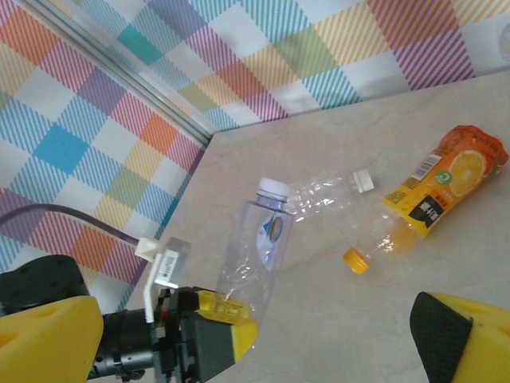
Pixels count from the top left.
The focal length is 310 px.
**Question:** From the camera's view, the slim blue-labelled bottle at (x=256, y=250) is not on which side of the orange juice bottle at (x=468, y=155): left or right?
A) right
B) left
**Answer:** A

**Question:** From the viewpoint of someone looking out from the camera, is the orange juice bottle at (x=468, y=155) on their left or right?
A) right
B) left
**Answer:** A

